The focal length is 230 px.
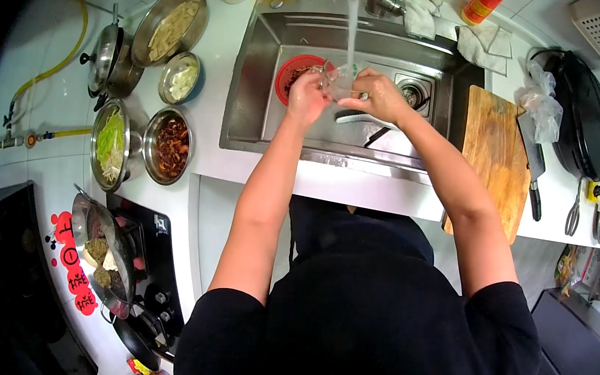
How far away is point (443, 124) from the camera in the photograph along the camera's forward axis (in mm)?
571

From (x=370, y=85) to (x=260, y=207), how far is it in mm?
269

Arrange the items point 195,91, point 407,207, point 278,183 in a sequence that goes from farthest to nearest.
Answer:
1. point 195,91
2. point 407,207
3. point 278,183

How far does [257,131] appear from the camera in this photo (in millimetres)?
676

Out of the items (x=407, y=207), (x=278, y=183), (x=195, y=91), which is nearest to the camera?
(x=278, y=183)

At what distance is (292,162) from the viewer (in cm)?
39.7

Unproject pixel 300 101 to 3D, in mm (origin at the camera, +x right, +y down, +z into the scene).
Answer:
(-2, -156, 392)

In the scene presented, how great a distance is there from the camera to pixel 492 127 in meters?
0.368

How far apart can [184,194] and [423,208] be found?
24.17 inches

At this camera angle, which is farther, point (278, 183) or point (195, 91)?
point (195, 91)

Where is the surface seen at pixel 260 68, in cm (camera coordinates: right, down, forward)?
(-12.3, -35.1, 60.1)

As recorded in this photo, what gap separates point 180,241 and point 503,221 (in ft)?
2.928

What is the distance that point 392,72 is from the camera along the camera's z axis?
598 mm

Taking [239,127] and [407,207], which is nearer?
[407,207]

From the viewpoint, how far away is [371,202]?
0.482 metres

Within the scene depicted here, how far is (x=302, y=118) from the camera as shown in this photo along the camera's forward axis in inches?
15.91

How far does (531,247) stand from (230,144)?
189.4 centimetres

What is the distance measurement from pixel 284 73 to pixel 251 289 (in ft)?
1.978

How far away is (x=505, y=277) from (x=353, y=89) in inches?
14.88

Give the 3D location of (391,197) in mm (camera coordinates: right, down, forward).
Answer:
(204, 23, 479)

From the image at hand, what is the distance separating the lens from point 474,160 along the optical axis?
1.279 feet

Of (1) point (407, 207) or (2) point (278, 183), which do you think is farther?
(1) point (407, 207)

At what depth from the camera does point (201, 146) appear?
0.541 meters
